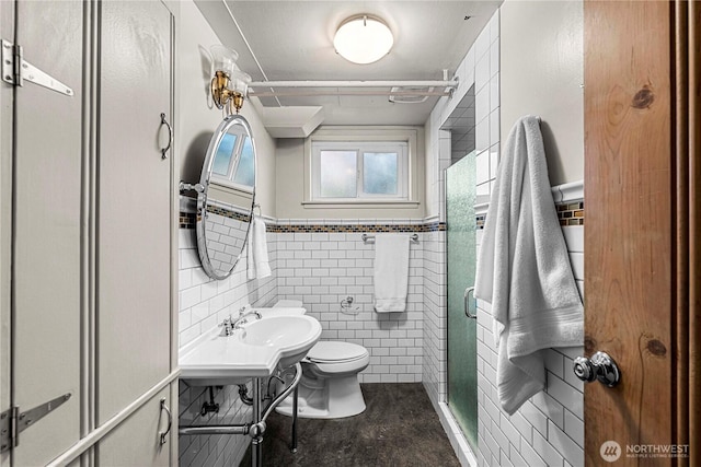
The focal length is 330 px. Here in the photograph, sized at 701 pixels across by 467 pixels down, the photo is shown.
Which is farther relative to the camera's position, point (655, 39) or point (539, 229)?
point (539, 229)

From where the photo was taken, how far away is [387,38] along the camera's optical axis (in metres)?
1.58

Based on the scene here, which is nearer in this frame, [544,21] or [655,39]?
[655,39]

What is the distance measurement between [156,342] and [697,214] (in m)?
1.24

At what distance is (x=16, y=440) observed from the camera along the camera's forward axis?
547 mm

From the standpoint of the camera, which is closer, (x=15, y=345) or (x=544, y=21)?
(x=15, y=345)

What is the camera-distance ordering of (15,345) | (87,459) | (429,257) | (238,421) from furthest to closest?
(429,257)
(238,421)
(87,459)
(15,345)

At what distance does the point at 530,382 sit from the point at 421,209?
6.57 ft

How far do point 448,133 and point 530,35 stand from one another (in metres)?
1.24

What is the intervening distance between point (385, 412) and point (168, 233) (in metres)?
2.11

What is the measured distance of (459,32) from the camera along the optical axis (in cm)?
164

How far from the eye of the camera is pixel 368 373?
292 centimetres

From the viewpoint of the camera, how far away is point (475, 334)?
184cm

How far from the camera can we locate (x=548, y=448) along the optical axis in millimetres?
1100

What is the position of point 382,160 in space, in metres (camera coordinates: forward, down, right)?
(3.09, -0.68, 0.30)

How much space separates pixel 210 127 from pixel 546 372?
1.73 meters

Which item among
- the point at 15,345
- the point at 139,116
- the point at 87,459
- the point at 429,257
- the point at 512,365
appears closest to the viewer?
the point at 15,345

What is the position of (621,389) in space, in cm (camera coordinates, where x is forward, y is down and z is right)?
(66, 31, 54)

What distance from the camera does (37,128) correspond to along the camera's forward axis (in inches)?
23.2

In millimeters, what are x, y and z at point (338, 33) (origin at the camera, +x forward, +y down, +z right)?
(1570, -950, -54)

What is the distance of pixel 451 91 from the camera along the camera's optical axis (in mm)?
2092

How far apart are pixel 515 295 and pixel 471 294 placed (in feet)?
2.97

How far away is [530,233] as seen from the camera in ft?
3.50
